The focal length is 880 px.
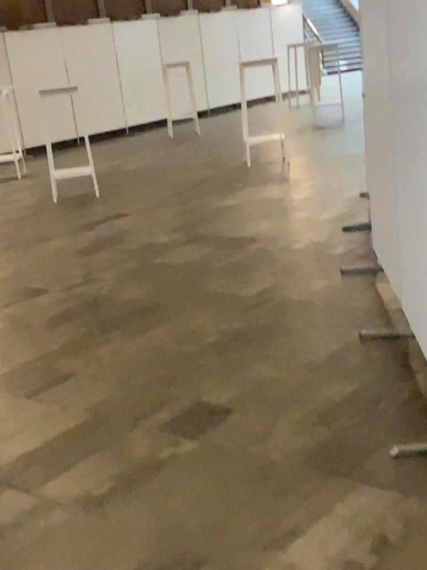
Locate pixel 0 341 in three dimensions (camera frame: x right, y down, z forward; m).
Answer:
(-1.13, 0.30, 4.60)

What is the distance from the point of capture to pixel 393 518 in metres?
2.70

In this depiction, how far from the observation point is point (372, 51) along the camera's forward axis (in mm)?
3748

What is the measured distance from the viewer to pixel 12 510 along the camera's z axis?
301cm

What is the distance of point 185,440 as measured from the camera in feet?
11.1

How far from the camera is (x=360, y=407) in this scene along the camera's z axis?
3520 millimetres

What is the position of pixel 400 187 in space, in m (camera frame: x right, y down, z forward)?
(0.80, -0.41, 3.81)

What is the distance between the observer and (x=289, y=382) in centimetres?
385

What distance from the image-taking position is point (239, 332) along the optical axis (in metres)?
4.45

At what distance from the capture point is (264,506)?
2.84m

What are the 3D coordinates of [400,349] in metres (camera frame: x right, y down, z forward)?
(0.87, 0.30, 4.09)

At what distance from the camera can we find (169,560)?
102 inches
